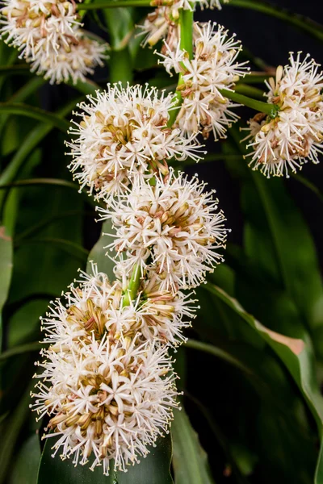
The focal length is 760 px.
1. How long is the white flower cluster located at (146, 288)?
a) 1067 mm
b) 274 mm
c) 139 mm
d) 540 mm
c)
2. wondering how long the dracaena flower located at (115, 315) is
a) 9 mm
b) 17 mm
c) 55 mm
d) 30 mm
c)
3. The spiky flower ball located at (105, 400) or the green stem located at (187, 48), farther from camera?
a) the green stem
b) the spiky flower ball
a)
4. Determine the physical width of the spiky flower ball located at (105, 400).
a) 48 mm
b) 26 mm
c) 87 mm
a)
